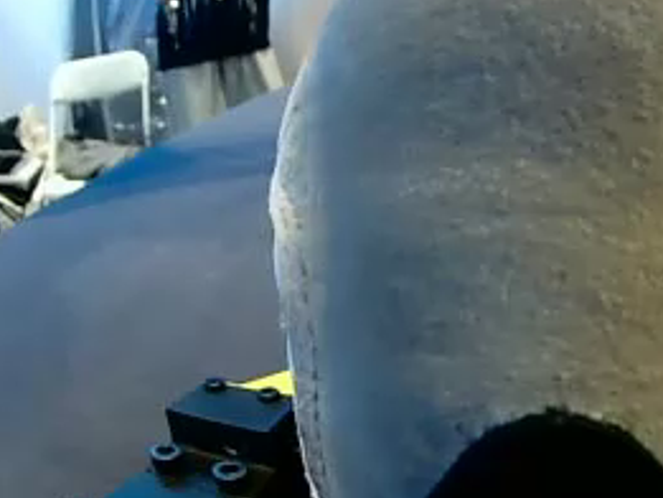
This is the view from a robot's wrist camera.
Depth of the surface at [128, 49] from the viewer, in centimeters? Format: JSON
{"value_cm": 197}

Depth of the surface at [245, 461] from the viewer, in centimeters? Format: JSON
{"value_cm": 8}

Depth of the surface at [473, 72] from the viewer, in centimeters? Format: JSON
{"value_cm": 5}

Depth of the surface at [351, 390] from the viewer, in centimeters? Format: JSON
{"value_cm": 6}

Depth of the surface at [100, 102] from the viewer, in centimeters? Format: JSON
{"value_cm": 200}

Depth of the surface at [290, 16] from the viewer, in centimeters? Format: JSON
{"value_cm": 201}

